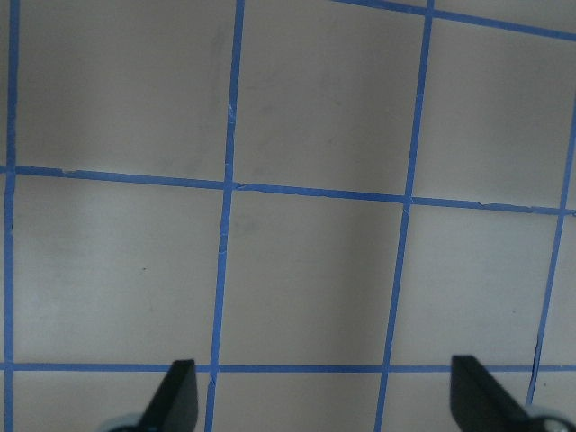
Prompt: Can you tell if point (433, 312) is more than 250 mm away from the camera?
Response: Yes.

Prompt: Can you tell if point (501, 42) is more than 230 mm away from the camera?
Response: Yes.

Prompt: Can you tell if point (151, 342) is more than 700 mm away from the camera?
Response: No.

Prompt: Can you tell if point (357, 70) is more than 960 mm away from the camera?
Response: No.

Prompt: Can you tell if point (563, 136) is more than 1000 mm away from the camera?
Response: No.

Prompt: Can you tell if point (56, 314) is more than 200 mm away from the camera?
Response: Yes.

